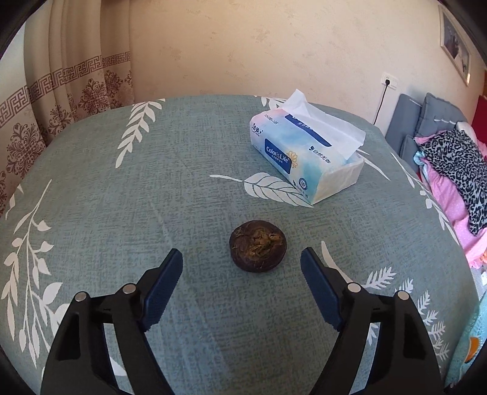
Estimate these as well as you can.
Of the dark brown round fruit and the green leaf-print tablecloth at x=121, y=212, which one is farther from the camera?
Ranking the green leaf-print tablecloth and the dark brown round fruit by depth, the farther comes out as the green leaf-print tablecloth.
How far from the dark brown round fruit at x=257, y=245 is the tissue pack at x=305, y=160? (in cm)
The distance of the tissue pack from the dark brown round fruit is about 9.4cm.
Estimate the dark brown round fruit's real width, not how big it looks in the image. (in cm)
The width of the dark brown round fruit is 4.3cm.
Looking at this photo, what's the depth of the tissue pack? (in cm)
The tissue pack has a depth from the camera of 16.8cm.
